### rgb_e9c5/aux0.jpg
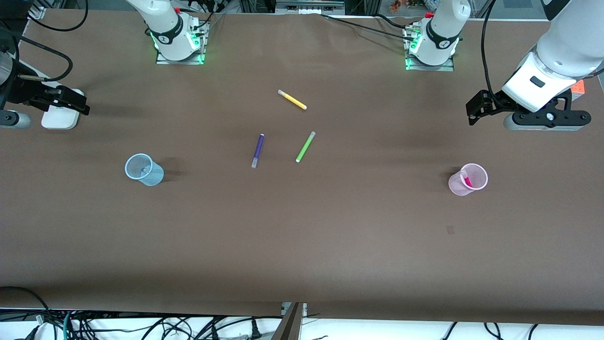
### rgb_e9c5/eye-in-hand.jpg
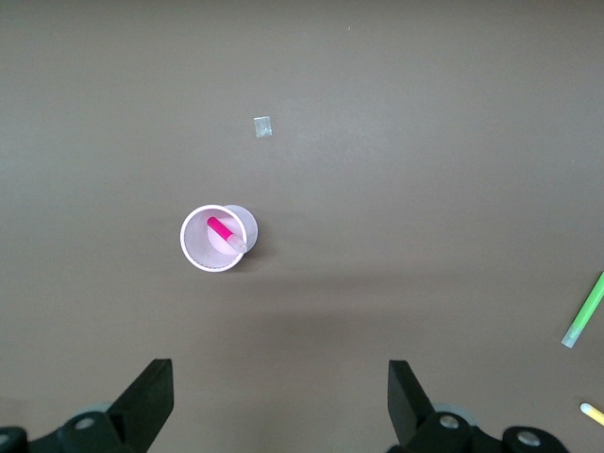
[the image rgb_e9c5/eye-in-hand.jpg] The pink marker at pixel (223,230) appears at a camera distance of 521 millimetres.
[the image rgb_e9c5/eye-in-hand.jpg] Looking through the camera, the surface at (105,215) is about 592 millimetres away.
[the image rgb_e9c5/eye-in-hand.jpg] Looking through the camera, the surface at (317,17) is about 539 millimetres away.
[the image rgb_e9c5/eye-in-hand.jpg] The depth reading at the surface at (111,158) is 581 millimetres.
